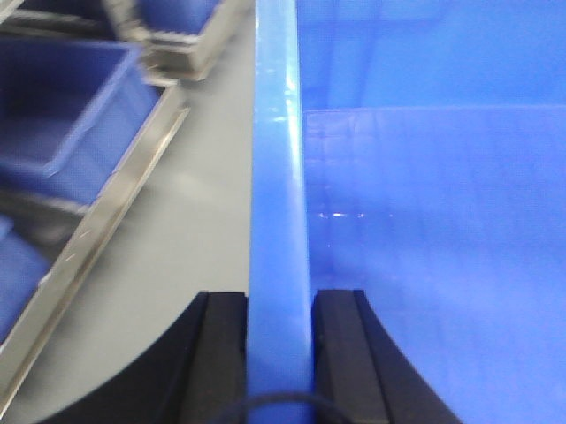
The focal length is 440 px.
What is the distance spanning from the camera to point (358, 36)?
11.63 inches

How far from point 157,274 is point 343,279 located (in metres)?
0.932

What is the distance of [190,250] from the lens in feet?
3.783

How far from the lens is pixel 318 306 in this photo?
0.104 metres

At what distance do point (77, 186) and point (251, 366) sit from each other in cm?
99.6

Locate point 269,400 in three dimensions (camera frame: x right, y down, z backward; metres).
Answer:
(0.000, 0.042, -0.088)

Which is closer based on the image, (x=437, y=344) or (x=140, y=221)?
(x=437, y=344)

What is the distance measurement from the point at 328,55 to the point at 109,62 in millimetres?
1071

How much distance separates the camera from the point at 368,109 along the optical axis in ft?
1.026

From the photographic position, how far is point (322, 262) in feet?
1.097

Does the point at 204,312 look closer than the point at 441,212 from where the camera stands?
Yes

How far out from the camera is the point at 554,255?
0.306 metres

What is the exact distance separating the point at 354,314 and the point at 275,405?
25 mm

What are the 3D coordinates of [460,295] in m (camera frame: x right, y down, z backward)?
(0.119, 0.065, -0.276)

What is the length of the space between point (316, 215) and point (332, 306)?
8.60 inches

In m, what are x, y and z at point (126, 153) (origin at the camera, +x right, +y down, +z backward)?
(-0.353, -0.096, -1.066)

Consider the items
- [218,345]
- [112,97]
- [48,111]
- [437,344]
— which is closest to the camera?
[218,345]

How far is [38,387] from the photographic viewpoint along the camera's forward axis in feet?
3.399

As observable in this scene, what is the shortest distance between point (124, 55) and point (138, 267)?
1.780 ft

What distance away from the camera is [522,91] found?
315mm

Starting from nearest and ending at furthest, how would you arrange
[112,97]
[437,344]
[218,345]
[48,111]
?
[218,345]
[437,344]
[112,97]
[48,111]

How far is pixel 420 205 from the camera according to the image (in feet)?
0.954

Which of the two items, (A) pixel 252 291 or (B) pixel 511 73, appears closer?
(A) pixel 252 291
